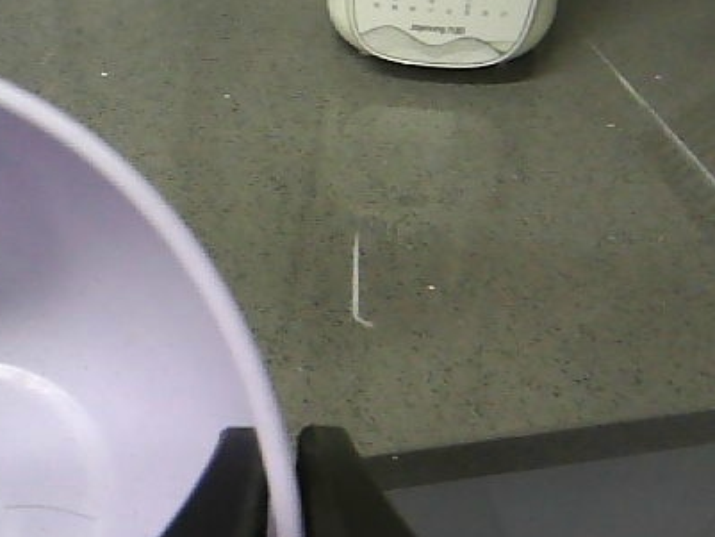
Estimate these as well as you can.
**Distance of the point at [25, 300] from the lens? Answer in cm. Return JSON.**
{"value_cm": 14.8}

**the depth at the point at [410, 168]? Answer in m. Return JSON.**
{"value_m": 0.694}

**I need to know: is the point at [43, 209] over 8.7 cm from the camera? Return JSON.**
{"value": true}

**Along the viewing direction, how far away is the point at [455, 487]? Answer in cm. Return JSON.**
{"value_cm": 57.5}

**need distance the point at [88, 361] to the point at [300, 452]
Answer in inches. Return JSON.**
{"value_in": 2.4}

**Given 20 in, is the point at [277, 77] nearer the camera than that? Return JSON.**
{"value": false}

